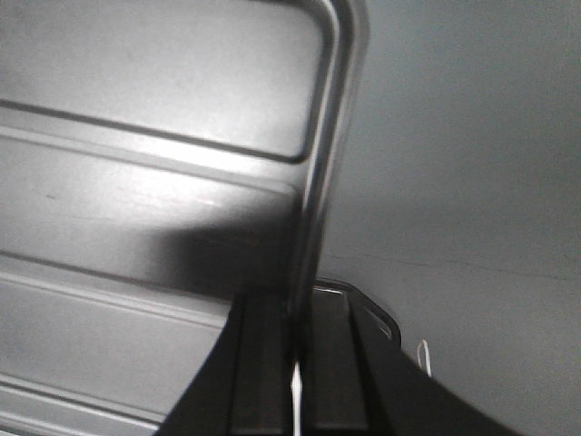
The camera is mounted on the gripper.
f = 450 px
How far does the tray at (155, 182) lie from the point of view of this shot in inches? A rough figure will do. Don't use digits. five inches
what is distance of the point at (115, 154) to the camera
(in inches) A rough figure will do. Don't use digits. five inches
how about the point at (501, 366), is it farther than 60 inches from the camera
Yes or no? no
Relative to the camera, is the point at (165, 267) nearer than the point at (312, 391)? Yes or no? no
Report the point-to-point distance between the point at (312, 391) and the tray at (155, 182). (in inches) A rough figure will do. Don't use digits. three inches
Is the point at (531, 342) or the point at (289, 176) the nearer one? the point at (289, 176)
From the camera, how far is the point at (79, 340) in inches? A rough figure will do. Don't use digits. six inches
